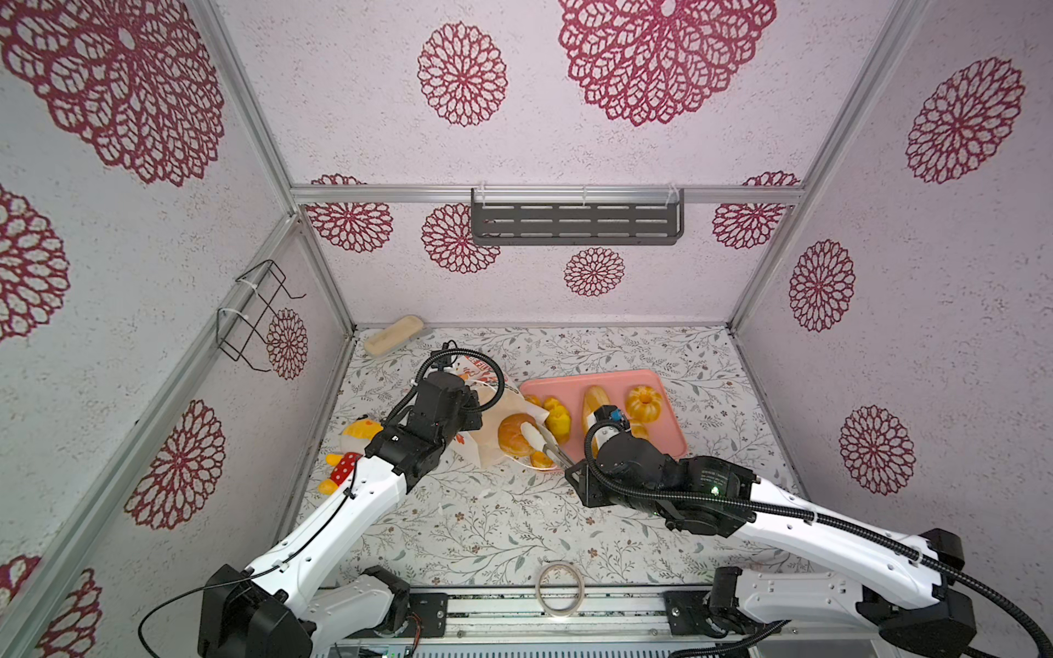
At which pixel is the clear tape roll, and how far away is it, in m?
(555, 613), 0.754 m
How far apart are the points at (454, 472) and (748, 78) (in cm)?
100.9
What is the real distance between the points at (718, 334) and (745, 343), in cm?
9.8
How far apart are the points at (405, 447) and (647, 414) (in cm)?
65.2
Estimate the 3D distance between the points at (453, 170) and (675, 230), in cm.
52.7
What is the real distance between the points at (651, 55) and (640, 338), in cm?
68.1
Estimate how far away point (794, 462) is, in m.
1.008
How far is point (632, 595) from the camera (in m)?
0.789
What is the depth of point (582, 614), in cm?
76.8
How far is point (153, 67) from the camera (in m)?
0.617
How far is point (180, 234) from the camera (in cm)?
66.7
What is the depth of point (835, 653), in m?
0.735
